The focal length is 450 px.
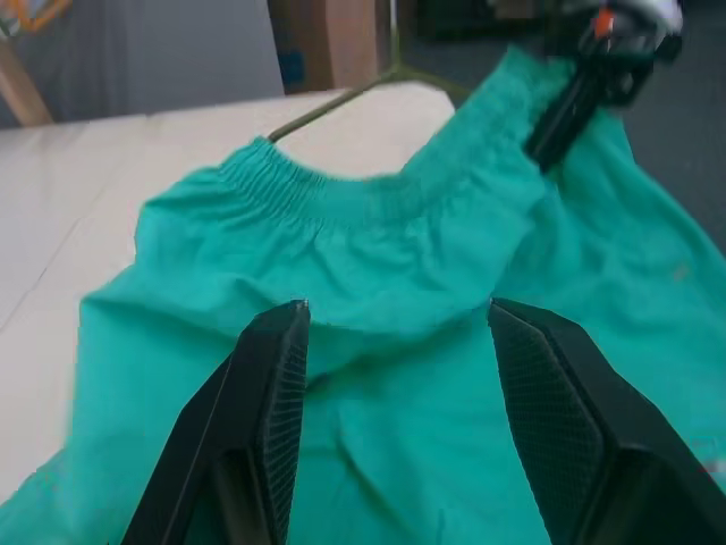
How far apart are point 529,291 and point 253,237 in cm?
14.8

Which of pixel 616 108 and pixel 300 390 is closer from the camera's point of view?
pixel 300 390

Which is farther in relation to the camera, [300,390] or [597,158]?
[597,158]

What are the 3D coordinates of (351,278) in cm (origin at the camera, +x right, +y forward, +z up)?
(-0.6, 21.5, -0.2)

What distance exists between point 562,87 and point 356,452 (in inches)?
8.20

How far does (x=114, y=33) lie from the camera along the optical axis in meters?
0.674

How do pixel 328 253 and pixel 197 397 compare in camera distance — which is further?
pixel 328 253

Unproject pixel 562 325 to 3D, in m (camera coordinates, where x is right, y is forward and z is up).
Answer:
(0.036, 0.081, -0.009)

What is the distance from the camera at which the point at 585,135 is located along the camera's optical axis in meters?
0.239

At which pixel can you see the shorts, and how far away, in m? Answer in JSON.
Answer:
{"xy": [386, 285], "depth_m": 0.213}

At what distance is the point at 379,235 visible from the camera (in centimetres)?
23.0

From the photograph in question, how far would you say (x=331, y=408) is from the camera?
20.0 cm

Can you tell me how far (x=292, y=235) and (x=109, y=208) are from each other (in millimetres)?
282

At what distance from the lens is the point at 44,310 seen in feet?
1.039

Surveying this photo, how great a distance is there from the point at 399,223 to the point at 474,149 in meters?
0.057

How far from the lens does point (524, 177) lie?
22.9 cm

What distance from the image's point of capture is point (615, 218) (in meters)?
0.246

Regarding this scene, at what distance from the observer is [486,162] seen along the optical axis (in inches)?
9.28
